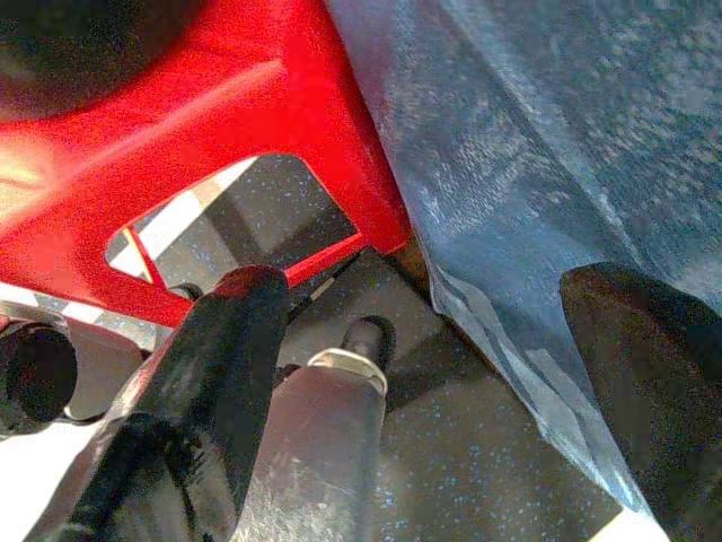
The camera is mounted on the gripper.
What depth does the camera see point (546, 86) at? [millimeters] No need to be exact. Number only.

118

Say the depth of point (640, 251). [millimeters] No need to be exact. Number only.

131

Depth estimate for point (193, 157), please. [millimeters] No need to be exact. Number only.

280

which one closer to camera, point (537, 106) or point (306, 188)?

point (537, 106)

